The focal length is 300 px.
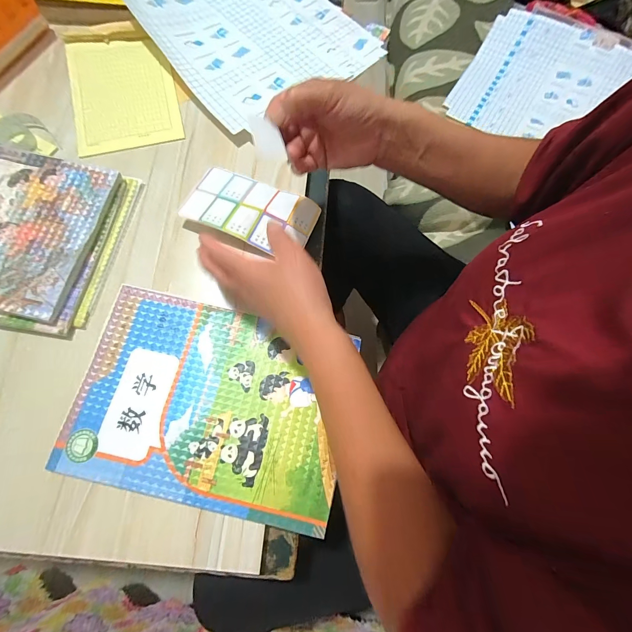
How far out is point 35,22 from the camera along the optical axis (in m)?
0.415

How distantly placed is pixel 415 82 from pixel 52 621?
1224 millimetres

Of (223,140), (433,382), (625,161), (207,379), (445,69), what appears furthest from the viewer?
(445,69)

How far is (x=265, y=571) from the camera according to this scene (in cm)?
27.5

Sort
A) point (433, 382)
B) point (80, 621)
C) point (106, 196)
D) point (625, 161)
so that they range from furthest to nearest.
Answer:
point (80, 621) > point (106, 196) > point (433, 382) > point (625, 161)

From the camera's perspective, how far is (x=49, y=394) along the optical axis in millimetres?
312

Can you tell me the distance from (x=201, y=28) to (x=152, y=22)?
64 mm

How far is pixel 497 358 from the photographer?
0.674ft

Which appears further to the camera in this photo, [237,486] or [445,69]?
[445,69]

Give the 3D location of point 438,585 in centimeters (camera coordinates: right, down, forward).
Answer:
(6.8, 15.0, 16.9)

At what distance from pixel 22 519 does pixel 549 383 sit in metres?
0.432

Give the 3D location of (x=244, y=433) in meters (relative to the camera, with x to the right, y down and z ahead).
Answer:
(-0.068, 0.112, 0.290)

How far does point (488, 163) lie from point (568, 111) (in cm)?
52.4

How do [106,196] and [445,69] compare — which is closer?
[106,196]

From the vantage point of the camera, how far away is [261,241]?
1.123ft

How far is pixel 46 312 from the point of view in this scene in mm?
304

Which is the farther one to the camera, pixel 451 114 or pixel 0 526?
pixel 451 114

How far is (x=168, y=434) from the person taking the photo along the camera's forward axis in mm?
288

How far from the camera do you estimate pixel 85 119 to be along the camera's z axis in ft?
1.262

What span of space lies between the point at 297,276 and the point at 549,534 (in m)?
0.203

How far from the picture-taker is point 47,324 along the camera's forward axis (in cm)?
30.7

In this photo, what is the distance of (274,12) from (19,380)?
23.10 inches

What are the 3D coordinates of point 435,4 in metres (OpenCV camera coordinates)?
(0.282, -0.735, 0.719)
